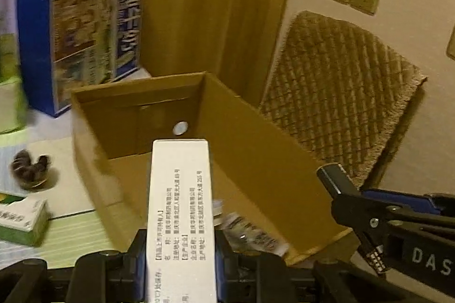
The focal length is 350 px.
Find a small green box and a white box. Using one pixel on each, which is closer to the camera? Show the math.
Small green box: at (4, 215), depth ≈ 38.0 cm
White box: at (182, 292), depth ≈ 11.6 cm
Compare the depths: 11.6 < 38.0
Closer to the camera: white box
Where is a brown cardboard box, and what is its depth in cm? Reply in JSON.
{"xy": [263, 175], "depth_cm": 47.0}
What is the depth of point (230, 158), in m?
0.53
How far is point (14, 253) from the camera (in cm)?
37.7
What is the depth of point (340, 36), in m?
0.78
